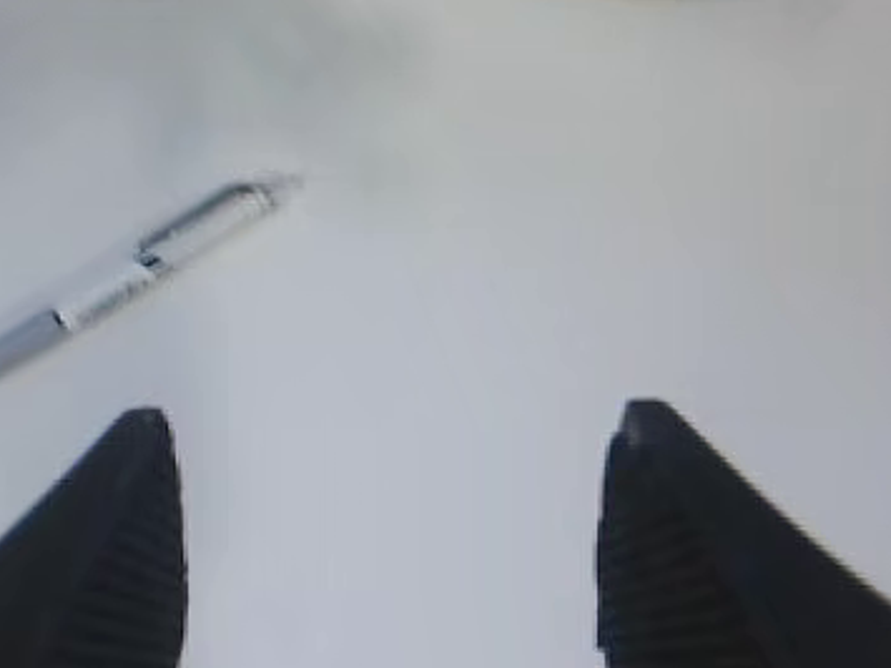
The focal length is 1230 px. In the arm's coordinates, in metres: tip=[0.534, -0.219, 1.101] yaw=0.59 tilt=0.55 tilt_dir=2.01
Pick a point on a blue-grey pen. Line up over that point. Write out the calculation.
Blue-grey pen: pixel (124, 277)
Spot straight below the gripper: (285, 359)
Gap right in the image ≈ -0.056 m
Gap up in the image ≈ 0.029 m
Image right, in the arm's axes = (cos(yaw), sin(yaw)) = (cos(0.59), sin(0.59)) = (0.831, 0.556)
Image up, in the arm's axes = (-sin(yaw), cos(yaw)) = (-0.556, 0.831)
Move = gap right × image right + gap up × image up = -0.056 × (0.831, 0.556) + 0.029 × (-0.556, 0.831) = (-0.063, -0.007) m
New position = tip + move = (0.534, -0.219) + (-0.063, -0.007) = (0.471, -0.226) m
Length of the move = √((-0.063)² + (-0.007)²) = 0.063 m
Lined up to begin with (within 0.02 m)? 0.063 ≥ 0.02, so no
